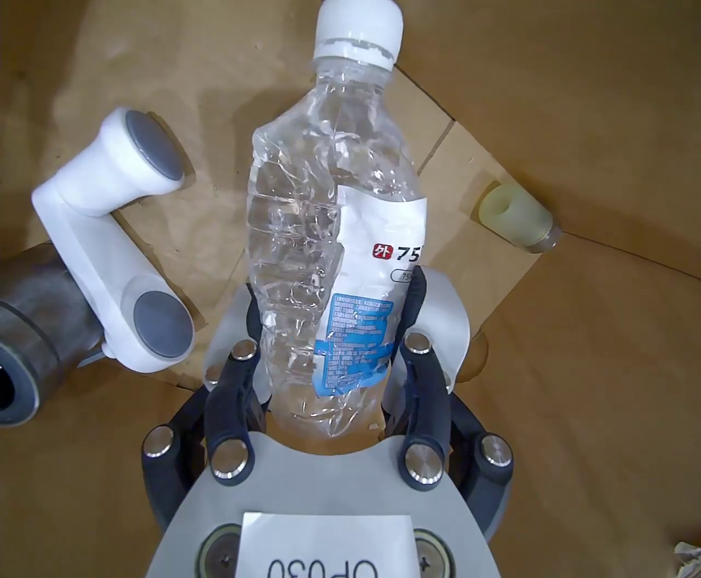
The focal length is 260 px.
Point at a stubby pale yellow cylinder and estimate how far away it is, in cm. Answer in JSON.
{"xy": [517, 216], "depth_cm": 13.8}
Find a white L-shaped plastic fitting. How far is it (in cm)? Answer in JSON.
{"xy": [110, 230], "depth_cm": 11.1}
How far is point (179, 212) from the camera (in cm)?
12.8
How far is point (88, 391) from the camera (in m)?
0.137
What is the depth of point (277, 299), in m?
0.091
